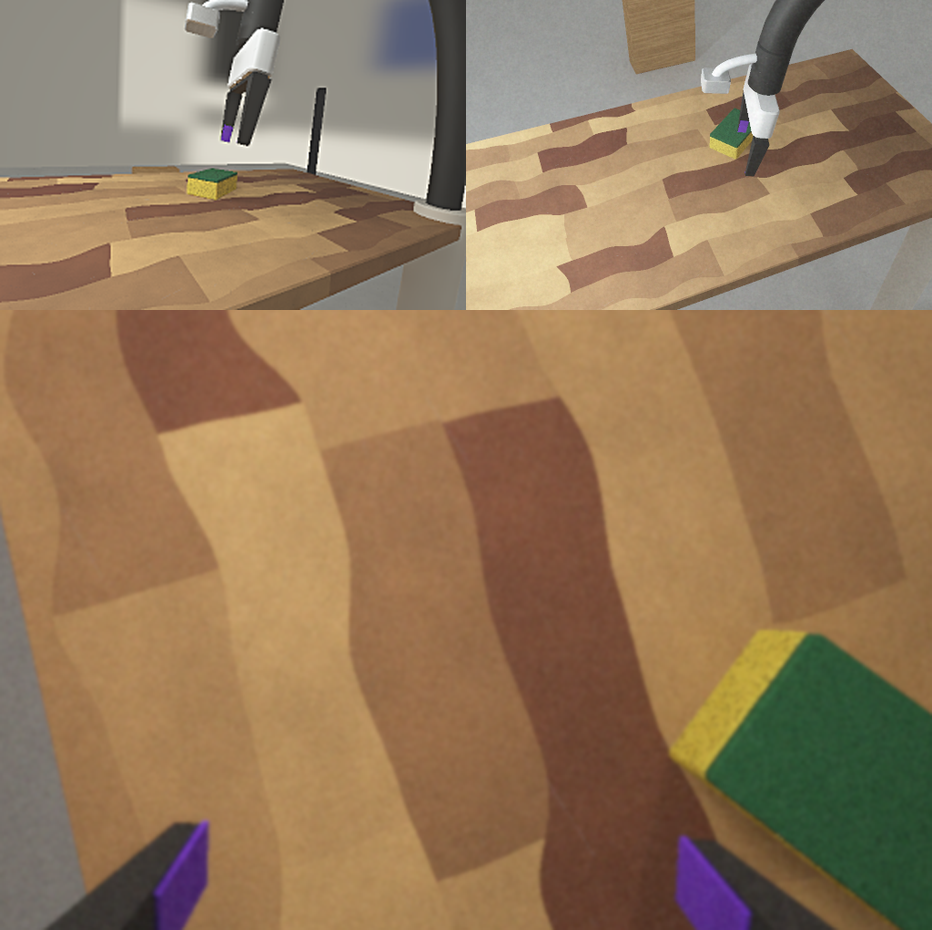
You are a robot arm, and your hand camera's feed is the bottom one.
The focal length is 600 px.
(1) Is the sponge at x=872, y=791 less than 69 millimetres away from the gripper tips or not? True or false?
Solution: False.
